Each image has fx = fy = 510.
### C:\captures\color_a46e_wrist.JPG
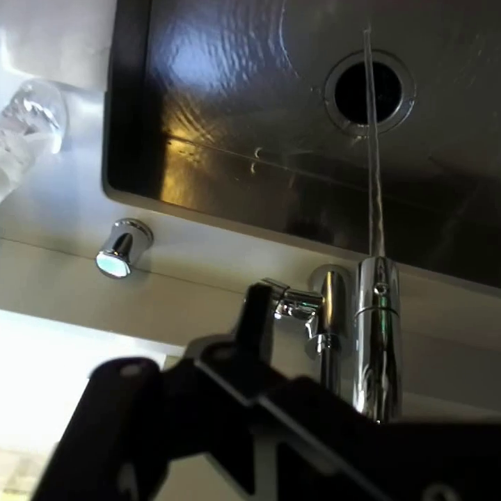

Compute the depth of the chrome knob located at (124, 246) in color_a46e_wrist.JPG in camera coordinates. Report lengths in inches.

22.0 in

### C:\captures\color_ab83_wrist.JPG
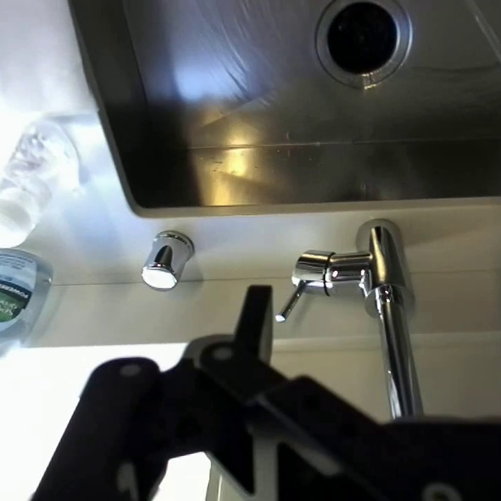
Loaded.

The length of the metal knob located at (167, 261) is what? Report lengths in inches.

2.8 in

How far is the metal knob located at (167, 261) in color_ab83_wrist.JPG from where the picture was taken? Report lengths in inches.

22.2 in

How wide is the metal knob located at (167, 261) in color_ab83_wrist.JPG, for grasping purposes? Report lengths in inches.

1.6 in

